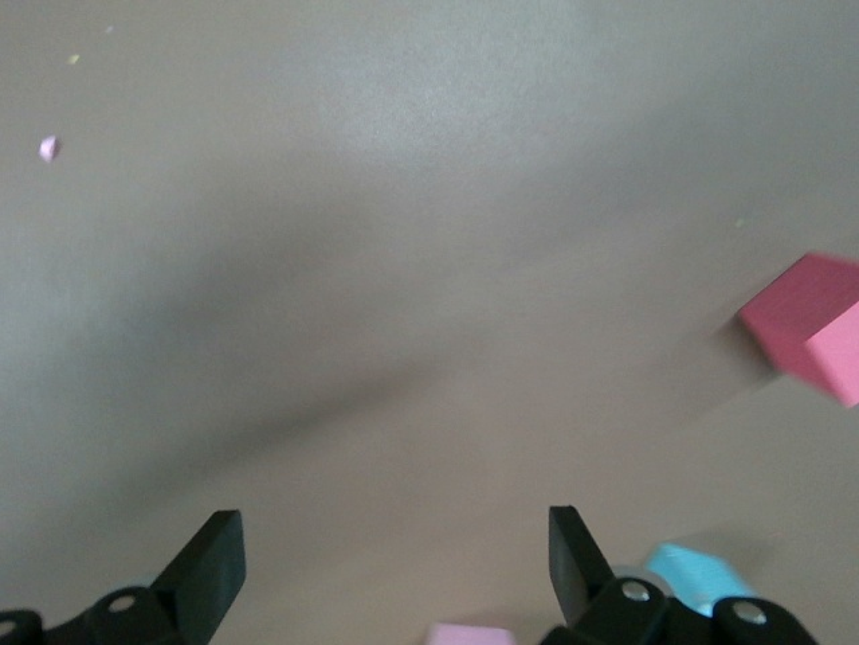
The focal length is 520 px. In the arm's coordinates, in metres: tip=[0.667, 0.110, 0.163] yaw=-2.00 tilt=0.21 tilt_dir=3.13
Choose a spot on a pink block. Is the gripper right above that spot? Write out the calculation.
Pink block: at (803, 319)
Where the gripper would land: (388, 340)
Error right in the image ≈ 0.242 m
Error up in the image ≈ 0.016 m
Image right, in the arm's axes = (cos(yaw), sin(yaw)) = (cos(-2.00), sin(-2.00)) = (-0.416, -0.909)
Image up, in the arm's axes = (-sin(yaw), cos(yaw)) = (0.909, -0.416)
Move = error right × image right + error up × image up = 0.242 × (-0.416, -0.909) + 0.016 × (0.909, -0.416) = (-0.086, -0.227) m
New position = tip + move = (0.667, 0.110) + (-0.086, -0.227) = (0.581, -0.117) m
Length of the move = √((-0.086)² + (-0.227)²) = 0.243 m
Lined up (within 0.02 m)? 0.243 ≥ 0.02, so no
